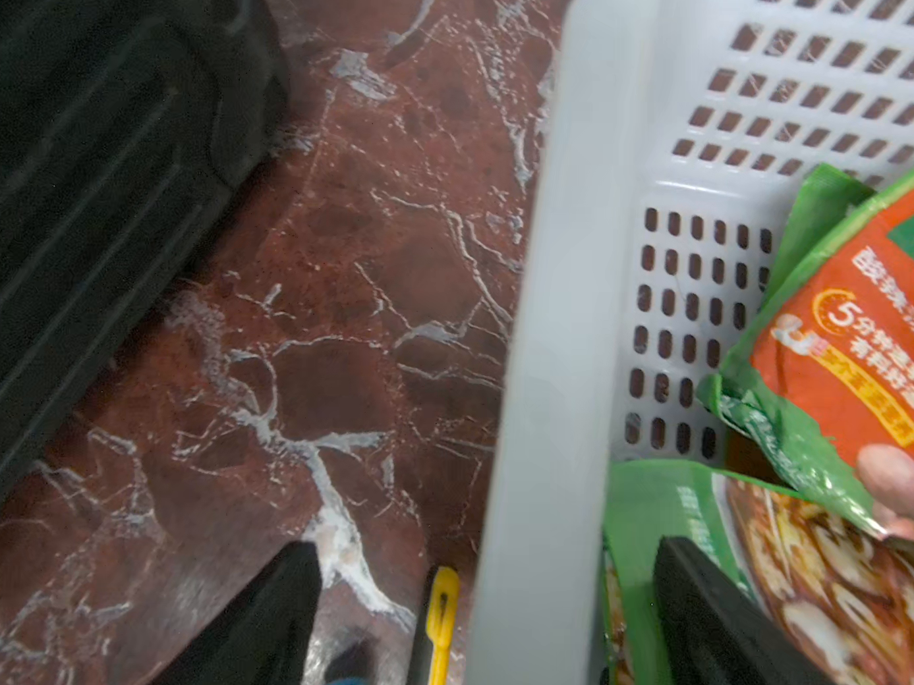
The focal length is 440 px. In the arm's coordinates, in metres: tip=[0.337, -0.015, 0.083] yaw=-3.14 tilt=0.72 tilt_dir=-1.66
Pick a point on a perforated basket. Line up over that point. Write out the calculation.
Perforated basket: at (770, 45)
Spot straight below the gripper: (486, 556)
Gap right in the image ≈ 0.085 m
Gap up in the image ≈ 0.129 m
Image right, in the arm's axes = (cos(yaw), sin(yaw)) = (cos(-3.14), sin(-3.14)) = (-1.000, -0.002)
Image up, in the arm's axes = (-sin(yaw), cos(yaw)) = (0.002, -1.000)
Move = gap right × image right + gap up × image up = 0.085 × (-1.000, -0.002) + 0.129 × (0.002, -1.000) = (-0.085, -0.129) m
New position = tip + move = (0.337, -0.015) + (-0.085, -0.129) = (0.252, -0.144) m
Distance to move = √((-0.085)² + (-0.129)²) = 0.154 m
Lined up already (within 0.02 m)? 0.154 ≥ 0.02, so no
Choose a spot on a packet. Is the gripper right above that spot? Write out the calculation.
Packet: at (911, 380)
Spot straight below the gripper: (486, 556)
Gap right in the image ≈ 0.124 m
Gap up in the image ≈ 0.037 m
Image right, in the arm's axes = (cos(yaw), sin(yaw)) = (cos(-3.14), sin(-3.14)) = (-1.000, -0.002)
Image up, in the arm's axes = (-sin(yaw), cos(yaw)) = (0.002, -1.000)
Move = gap right × image right + gap up × image up = 0.124 × (-1.000, -0.002) + 0.037 × (0.002, -1.000) = (-0.124, -0.037) m
New position = tip + move = (0.337, -0.015) + (-0.124, -0.037) = (0.213, -0.052) m
Distance to move = √((-0.124)² + (-0.037)²) = 0.129 m
Lined up (within 0.02 m)? 0.129 ≥ 0.02, so no
